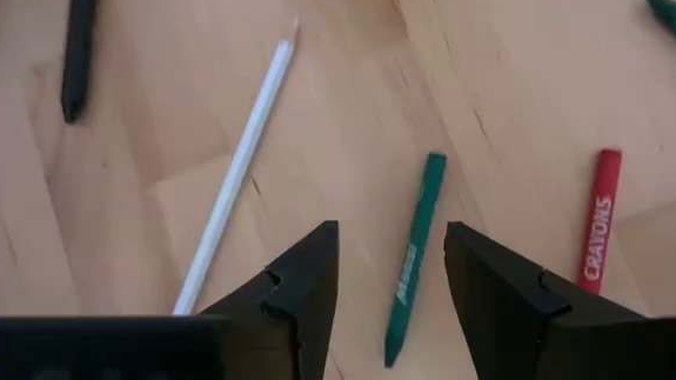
Which direction, left or right, do you sweep the red crayon @ (610, 157) to get it closer to the gripper, as the camera sees it? left
In a per-half count of items, which half's total, right or left, does the red crayon @ (610, 157) add to? right
